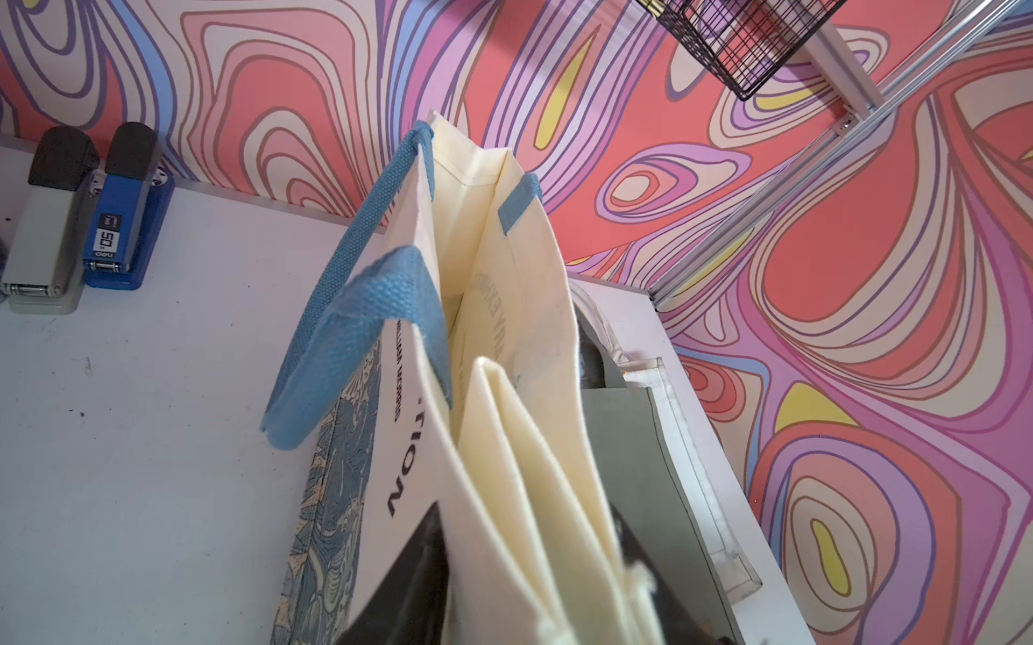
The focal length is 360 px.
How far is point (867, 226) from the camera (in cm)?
57.1
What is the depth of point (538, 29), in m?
0.409
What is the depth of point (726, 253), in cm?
75.8
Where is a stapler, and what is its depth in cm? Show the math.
Position in the image: (131, 207)
Edge pixels: (110, 288), (152, 129)
Apparent size = sqrt((152 - 110)**2 + (288 - 129)**2) = 164 px
Physical size ~ 15.4 cm
Depth = focal length * physical size / apparent size = 360 * 15.4 / 164 = 33.8 cm
